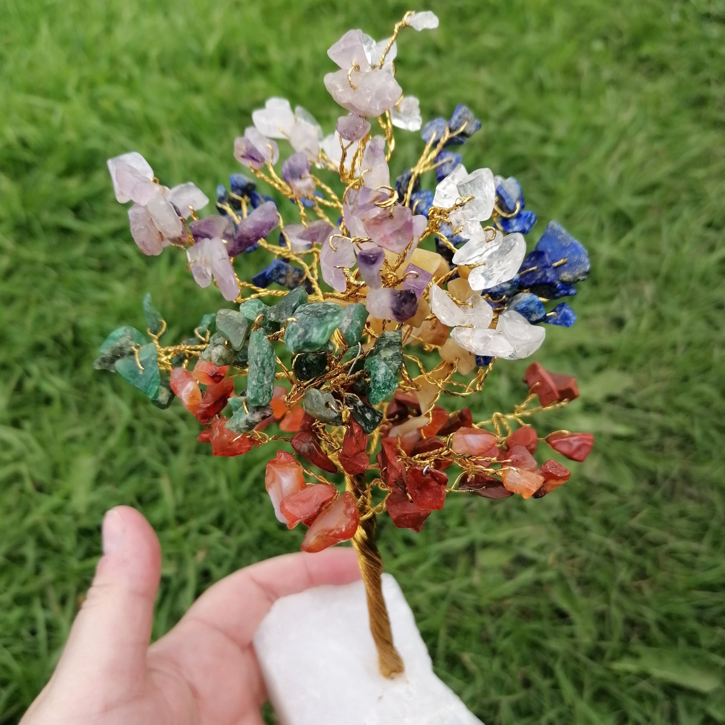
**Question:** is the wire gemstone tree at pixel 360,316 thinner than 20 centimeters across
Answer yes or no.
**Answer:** Yes

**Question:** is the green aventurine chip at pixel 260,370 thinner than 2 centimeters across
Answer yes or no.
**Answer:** Yes

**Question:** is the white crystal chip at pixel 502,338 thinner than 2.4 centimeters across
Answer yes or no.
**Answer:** Yes

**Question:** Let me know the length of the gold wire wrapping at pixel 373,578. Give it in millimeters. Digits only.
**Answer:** 64

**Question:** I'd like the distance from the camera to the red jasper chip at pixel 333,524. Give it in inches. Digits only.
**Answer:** 10.2

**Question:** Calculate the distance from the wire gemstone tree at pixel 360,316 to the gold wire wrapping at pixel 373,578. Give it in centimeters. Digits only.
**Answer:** 10.4

